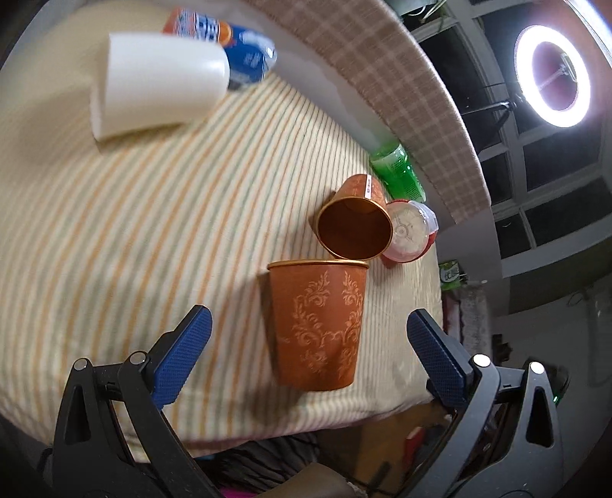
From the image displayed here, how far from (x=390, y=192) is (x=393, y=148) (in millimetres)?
82

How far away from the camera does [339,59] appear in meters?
0.273

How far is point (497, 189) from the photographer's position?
1.387 m

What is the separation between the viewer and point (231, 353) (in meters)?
0.140

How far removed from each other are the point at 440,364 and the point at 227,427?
0.449 feet

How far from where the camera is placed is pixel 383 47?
0.240 metres

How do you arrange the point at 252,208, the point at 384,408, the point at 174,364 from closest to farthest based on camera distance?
the point at 174,364
the point at 252,208
the point at 384,408

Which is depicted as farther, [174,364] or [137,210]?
[137,210]

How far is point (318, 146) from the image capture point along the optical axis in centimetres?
29.1

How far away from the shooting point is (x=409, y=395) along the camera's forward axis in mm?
283

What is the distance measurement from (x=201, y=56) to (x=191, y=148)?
0.249 ft

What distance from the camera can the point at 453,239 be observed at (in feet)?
2.245

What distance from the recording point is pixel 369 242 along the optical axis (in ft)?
0.786

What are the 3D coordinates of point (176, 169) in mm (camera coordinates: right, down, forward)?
(-96, -54, 149)

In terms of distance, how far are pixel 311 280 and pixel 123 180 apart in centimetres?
14.1

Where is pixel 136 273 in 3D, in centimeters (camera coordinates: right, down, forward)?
(-10.1, 1.9, 11.3)

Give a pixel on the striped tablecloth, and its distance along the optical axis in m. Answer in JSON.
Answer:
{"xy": [134, 229], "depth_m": 0.118}

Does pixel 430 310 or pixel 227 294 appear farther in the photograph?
pixel 430 310
